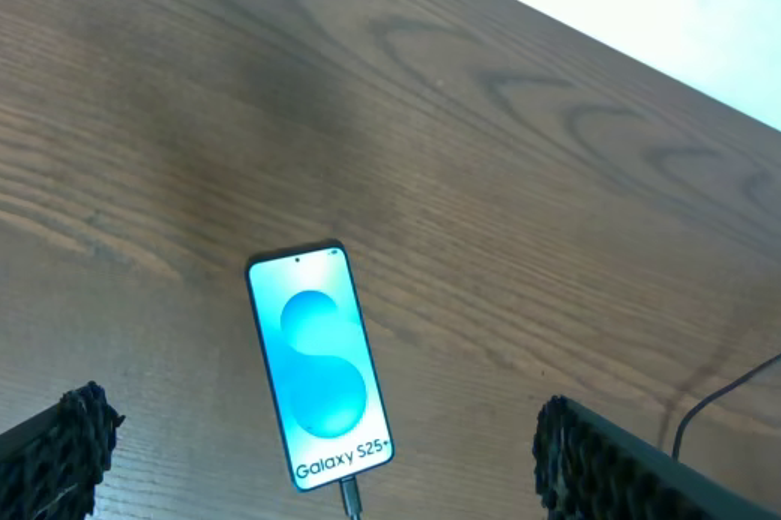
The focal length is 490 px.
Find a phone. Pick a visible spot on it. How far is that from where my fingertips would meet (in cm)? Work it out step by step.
Where the fingertips would meet: pixel (319, 426), depth ≈ 9.5 cm
Phone: pixel (318, 360), depth ≈ 33.6 cm
Ahead = object depth − fingertip depth = 33.6 − 9.5 = 24.1 cm
Right of the fingertips ≈ -0.3 cm
Down from the fingertips ≈ 4.0 cm
Total distance = √(ahead² + right² + down²) = √(24.1² + (-0.3)² + 4.0²) = 24.4 cm
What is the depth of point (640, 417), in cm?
42.1
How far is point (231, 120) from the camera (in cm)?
35.9
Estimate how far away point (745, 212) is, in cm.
51.4
